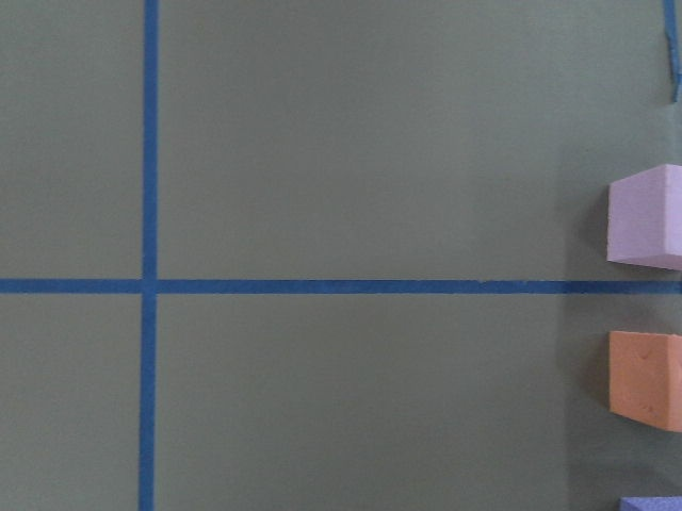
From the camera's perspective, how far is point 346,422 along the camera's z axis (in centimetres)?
34.6

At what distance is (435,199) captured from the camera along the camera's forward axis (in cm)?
36.2

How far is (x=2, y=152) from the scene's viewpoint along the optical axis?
1.089 feet

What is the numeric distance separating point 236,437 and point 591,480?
0.26 meters

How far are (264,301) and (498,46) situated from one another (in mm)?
259

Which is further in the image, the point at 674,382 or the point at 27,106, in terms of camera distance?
the point at 27,106

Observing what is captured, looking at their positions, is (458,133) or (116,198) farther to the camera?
(458,133)

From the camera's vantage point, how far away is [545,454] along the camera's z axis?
0.36 meters

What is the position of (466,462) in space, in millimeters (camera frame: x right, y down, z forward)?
(89, 146, 352)

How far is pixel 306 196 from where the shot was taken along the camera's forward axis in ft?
1.15

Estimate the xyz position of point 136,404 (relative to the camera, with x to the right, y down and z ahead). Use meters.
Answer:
(-0.137, 0.099, 0.332)

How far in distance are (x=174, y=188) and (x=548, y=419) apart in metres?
0.31

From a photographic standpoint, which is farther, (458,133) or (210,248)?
(458,133)

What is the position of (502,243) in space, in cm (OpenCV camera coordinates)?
(11.9, -1.1, 36.6)

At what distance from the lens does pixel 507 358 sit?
36.0 cm

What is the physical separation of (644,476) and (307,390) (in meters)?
0.26

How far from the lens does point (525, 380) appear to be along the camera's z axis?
0.36 metres

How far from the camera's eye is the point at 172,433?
1.094 ft

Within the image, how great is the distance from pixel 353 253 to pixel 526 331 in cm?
14.0

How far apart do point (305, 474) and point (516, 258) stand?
0.709 feet

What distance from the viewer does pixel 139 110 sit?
34.2cm
